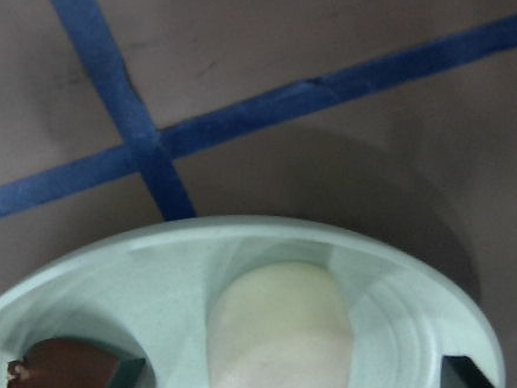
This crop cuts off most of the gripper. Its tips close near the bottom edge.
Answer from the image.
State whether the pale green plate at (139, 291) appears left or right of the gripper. left
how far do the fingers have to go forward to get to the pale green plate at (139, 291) 1.9 cm
